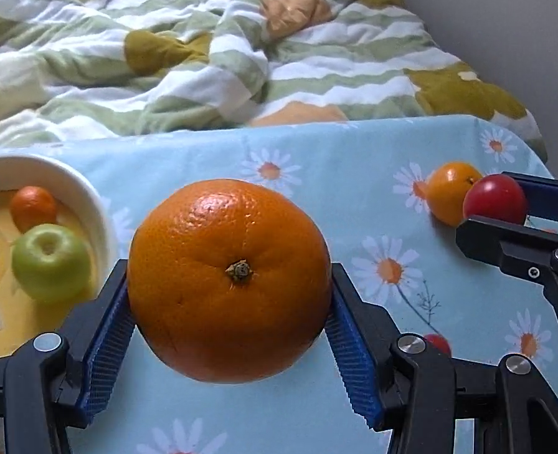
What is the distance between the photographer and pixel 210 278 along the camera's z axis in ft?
0.286

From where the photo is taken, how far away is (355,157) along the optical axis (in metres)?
0.354

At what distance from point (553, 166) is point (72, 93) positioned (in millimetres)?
1052

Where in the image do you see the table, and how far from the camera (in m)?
(271,420), 0.224 m

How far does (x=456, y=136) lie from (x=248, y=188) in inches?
14.78

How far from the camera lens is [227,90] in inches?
21.75

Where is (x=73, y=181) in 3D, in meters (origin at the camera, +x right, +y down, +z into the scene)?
(-0.147, -0.030, 0.247)

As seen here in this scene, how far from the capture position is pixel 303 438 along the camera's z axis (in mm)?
220

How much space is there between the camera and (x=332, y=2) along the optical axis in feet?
2.788

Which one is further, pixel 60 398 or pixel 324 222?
pixel 324 222

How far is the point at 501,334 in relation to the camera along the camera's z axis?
278mm

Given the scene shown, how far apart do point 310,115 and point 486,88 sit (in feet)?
1.121

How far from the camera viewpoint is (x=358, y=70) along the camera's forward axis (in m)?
0.734

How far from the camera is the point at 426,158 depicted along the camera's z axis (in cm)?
37.2

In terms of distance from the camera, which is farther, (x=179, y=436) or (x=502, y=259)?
(x=179, y=436)

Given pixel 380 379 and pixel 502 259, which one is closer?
pixel 380 379

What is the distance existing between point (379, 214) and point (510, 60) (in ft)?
2.650

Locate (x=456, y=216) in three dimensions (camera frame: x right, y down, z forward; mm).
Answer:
(153, -5, 305)
